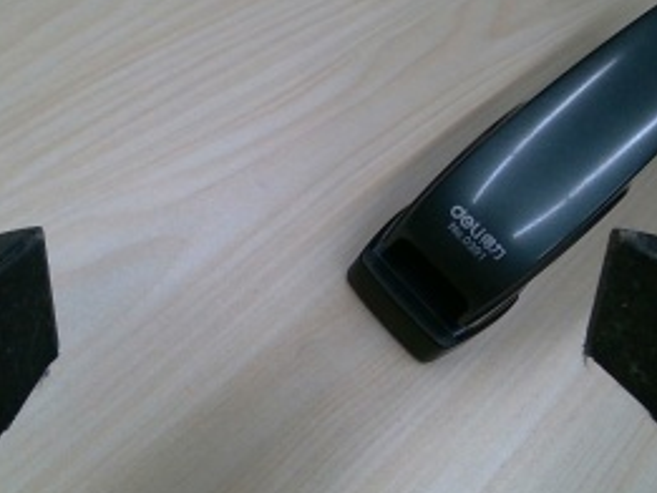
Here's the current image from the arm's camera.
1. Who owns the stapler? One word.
Unknown
2. Pixel (86, 461) or pixel (263, 343): which one is nearer the camera?
pixel (86, 461)
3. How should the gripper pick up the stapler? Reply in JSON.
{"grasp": "across the narrow sides of the body", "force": "firm but moderate", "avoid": "pressing the top down onto the base"}
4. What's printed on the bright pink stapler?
The stapler isn't pink but dark, and it has the brand name "deli" printed on it.
5. Say whether the glossy dark stapler at pixel (555, 172) is located less than 40 centimetres from the camera that shot this. (yes/no)
yes
